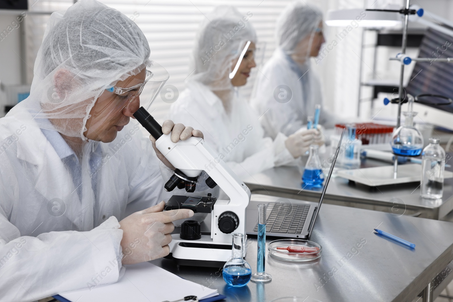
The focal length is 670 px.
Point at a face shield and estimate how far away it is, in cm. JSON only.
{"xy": [141, 89], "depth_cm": 139.8}
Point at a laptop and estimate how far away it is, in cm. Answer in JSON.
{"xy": [287, 212], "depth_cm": 157.0}
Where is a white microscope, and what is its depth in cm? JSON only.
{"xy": [219, 210], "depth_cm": 128.7}
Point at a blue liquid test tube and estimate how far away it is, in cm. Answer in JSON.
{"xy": [261, 247], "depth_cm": 124.2}
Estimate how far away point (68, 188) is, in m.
1.394
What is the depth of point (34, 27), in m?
2.297
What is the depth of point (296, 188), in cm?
186.2
